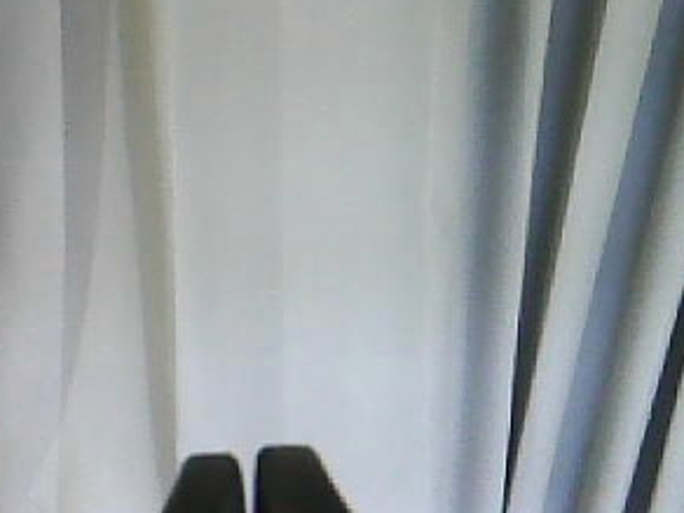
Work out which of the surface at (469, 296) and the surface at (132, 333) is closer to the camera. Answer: The surface at (132, 333).
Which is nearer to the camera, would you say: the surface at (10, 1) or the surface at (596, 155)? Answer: Should be the surface at (10, 1).
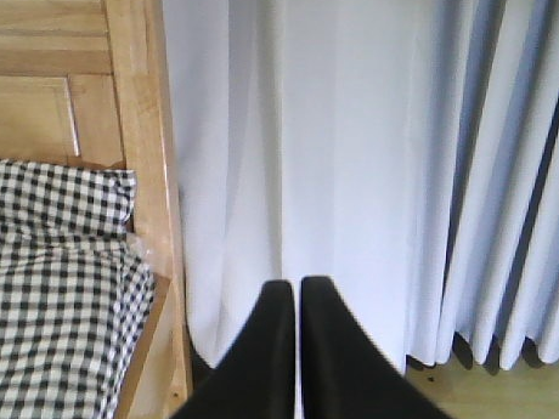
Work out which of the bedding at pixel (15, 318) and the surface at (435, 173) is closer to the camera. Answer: The bedding at pixel (15, 318).
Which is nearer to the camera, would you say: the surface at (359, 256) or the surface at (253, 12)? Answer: Should be the surface at (253, 12).
